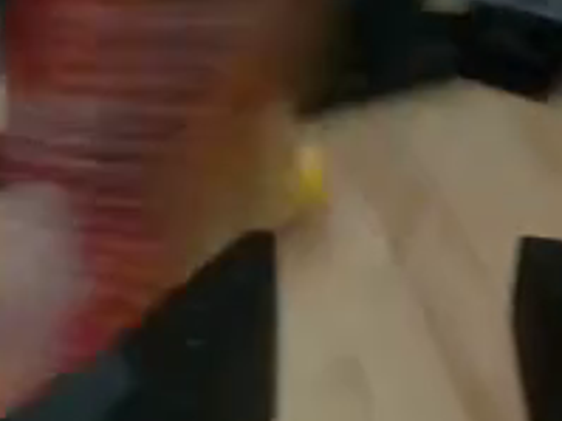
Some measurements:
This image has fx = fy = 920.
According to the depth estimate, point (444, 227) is 58.1 cm from the camera.
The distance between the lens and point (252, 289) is 8.9 cm.
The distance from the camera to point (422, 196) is 60.6 cm.
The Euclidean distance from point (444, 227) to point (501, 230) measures 3.5 cm.
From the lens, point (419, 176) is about 62.3 cm away.
